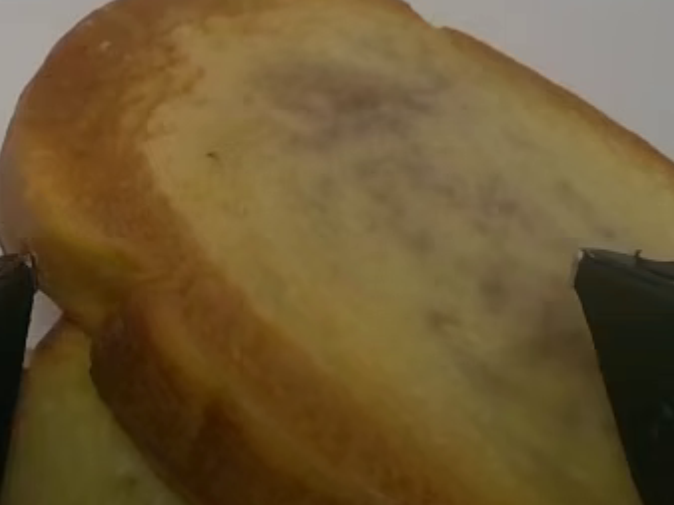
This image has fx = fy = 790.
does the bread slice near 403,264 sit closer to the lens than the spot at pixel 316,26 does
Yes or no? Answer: Yes.
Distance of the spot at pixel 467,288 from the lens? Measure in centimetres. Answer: 10.8 cm.
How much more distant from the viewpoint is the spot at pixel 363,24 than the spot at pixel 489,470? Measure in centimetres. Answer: 4.9 cm.
